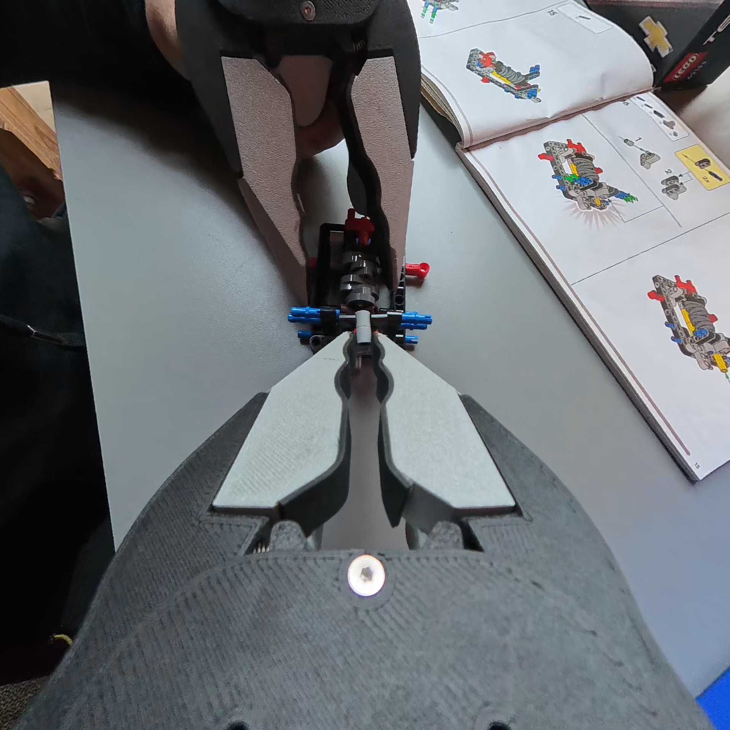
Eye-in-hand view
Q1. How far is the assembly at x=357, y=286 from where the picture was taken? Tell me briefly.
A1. The depth is 0.168 m.

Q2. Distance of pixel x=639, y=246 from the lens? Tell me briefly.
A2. Maybe 0.219 m.

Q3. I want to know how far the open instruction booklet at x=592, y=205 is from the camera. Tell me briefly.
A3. 0.226 m, roughly.

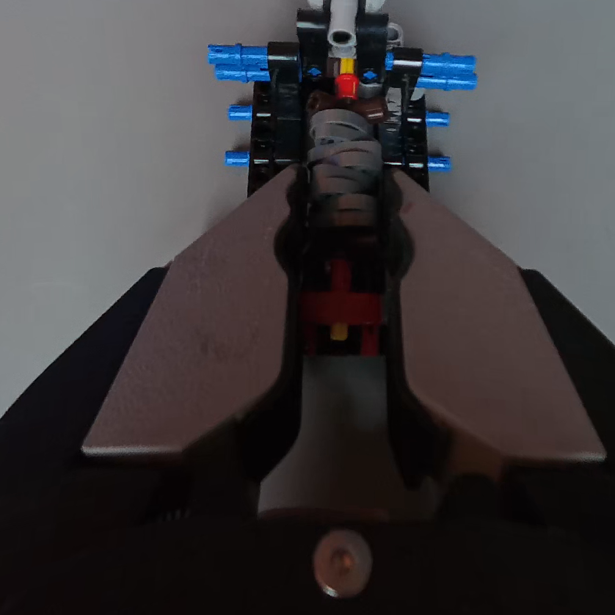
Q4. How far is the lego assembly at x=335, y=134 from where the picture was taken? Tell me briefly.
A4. The depth is 0.126 m.

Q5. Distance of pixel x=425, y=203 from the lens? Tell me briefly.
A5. Maybe 0.110 m.

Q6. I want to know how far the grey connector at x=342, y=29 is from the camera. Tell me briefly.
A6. 0.113 m, roughly.

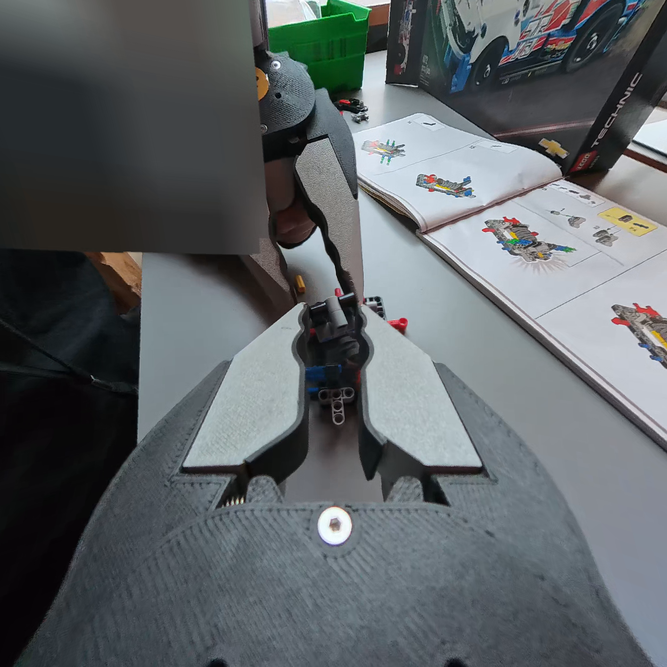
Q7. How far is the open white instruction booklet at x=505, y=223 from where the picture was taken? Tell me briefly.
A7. The depth is 0.281 m.

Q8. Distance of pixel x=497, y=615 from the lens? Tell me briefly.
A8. Maybe 0.040 m.

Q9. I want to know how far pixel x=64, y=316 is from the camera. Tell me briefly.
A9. 0.230 m, roughly.

